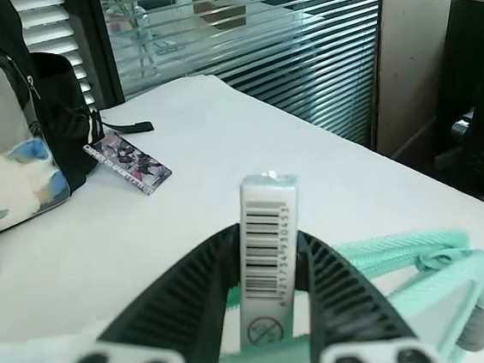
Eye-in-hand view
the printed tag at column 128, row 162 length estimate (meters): 0.094
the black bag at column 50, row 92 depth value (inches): 16.4
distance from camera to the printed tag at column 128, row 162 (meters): 0.472
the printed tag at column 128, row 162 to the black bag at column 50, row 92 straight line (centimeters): 11.1
